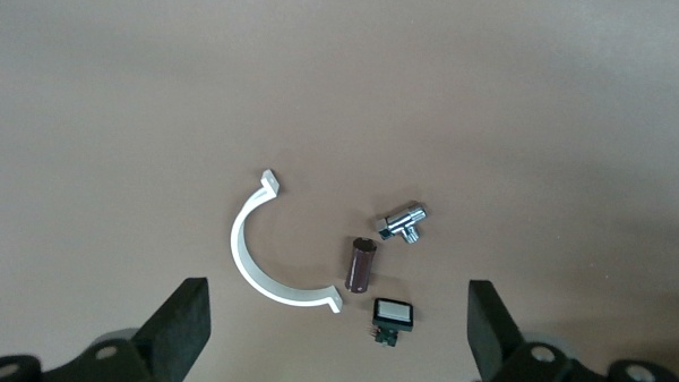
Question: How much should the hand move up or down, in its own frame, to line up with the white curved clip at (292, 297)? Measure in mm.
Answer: down: 173

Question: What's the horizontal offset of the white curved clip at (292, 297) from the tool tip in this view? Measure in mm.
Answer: left: 83

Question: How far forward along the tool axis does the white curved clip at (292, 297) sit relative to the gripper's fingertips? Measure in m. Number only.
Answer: 0.376

